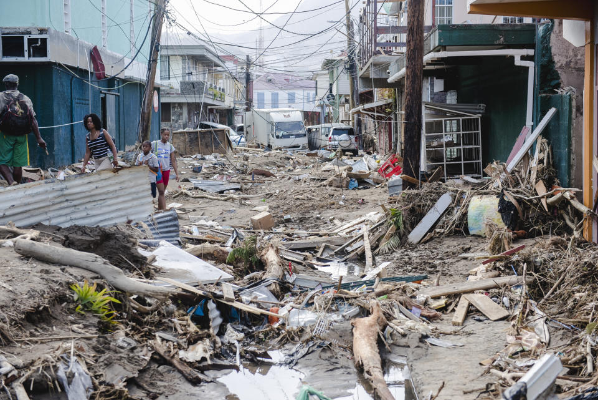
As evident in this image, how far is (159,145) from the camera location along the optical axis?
1202 centimetres

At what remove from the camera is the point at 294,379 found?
5.54 meters

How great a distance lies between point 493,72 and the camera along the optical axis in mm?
14156

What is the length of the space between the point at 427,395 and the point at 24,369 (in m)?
3.12

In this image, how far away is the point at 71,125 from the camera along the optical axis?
18.3 metres

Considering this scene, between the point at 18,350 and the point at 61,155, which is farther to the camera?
the point at 61,155

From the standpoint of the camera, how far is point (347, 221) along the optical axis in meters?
13.0

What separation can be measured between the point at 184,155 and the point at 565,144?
2207 centimetres

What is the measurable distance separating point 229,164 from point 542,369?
74.1ft

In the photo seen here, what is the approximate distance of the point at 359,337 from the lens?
19.5 feet

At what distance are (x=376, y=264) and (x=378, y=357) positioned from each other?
433 cm

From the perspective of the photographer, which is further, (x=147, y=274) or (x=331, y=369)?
(x=147, y=274)

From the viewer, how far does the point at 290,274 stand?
8.62 meters

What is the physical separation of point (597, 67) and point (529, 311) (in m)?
3.47

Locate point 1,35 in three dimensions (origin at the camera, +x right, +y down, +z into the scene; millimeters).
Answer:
(-7894, -4364, 15711)

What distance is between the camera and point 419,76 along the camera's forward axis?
429 inches

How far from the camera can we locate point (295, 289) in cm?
793

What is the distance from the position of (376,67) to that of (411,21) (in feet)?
40.0

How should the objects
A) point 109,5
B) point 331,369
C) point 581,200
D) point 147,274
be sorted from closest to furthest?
point 331,369
point 147,274
point 581,200
point 109,5

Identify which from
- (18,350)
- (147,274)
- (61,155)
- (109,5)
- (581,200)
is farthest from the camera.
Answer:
(109,5)

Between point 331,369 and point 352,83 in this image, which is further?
point 352,83

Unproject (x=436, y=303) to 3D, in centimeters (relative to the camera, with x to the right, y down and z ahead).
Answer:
(166, 124, 711)

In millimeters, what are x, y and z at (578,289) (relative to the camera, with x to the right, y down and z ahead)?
(2911, 935, 6168)
